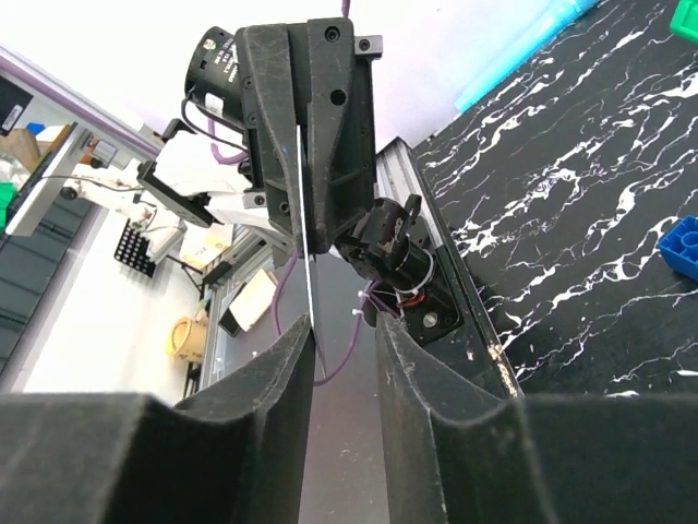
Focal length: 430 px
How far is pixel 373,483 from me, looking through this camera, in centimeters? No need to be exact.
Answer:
47 cm
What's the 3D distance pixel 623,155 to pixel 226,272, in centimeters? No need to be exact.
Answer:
86 cm
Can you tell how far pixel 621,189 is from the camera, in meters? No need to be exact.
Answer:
0.43 m
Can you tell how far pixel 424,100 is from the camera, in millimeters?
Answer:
719 mm
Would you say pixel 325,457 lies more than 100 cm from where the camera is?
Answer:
nope
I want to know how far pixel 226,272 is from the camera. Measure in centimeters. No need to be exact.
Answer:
106 cm
